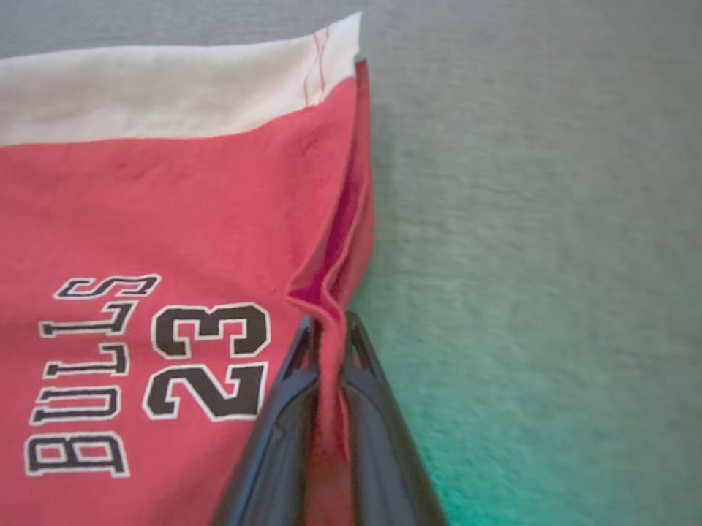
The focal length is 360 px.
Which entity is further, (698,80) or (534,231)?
(698,80)

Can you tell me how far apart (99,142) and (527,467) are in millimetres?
189

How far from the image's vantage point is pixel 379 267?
118 mm

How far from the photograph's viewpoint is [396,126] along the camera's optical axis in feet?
0.454

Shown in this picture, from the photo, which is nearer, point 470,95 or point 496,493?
point 496,493

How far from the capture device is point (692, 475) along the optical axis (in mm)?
93

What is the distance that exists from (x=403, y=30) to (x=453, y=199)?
8.4 cm

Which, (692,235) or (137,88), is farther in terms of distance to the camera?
(137,88)

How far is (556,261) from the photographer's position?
0.379 feet

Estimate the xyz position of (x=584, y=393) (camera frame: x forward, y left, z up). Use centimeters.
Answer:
(10.2, -6.5, -3.7)

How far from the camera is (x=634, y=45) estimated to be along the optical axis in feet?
0.487

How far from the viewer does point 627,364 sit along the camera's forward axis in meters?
0.104

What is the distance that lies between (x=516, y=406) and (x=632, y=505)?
0.123 feet

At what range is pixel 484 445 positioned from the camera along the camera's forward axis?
9.8 centimetres

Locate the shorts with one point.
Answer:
(75, 212)

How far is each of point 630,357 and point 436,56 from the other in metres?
0.127

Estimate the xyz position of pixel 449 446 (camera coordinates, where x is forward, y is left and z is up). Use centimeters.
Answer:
(9.9, -2.8, -5.1)

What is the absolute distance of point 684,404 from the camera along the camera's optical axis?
0.099 m
